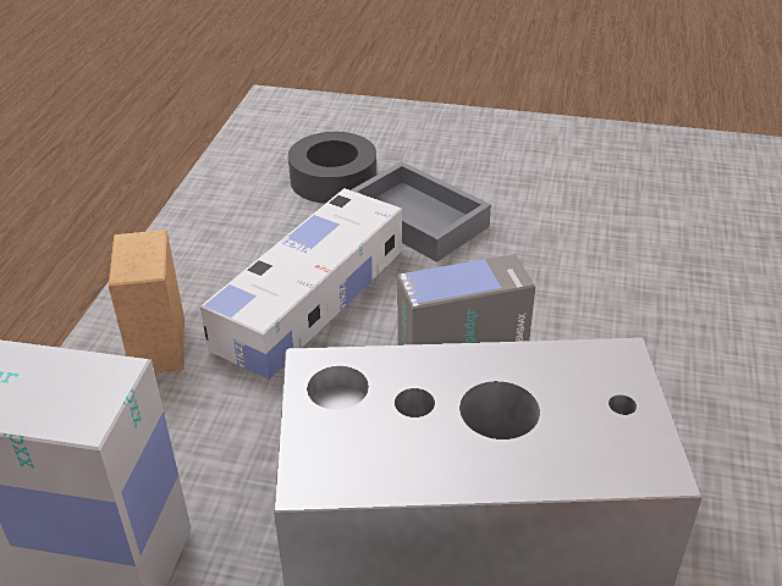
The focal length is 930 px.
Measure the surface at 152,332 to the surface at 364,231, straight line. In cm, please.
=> 12
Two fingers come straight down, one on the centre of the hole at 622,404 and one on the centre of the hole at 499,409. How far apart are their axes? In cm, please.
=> 4
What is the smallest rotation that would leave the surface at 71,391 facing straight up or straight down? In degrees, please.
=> 0
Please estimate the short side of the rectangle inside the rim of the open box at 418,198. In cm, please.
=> 4
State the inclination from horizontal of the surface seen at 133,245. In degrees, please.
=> 0
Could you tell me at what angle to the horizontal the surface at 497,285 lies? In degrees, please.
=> 1
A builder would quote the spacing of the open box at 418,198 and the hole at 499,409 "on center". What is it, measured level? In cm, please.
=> 22
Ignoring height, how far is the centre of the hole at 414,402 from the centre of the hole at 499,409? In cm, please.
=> 3
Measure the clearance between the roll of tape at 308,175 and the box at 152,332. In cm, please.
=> 12
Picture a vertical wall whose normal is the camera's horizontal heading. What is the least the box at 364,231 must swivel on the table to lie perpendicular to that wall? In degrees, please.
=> 33
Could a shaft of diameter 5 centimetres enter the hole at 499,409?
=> no
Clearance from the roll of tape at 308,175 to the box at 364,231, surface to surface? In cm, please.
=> 3
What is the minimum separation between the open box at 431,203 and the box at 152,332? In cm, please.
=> 13
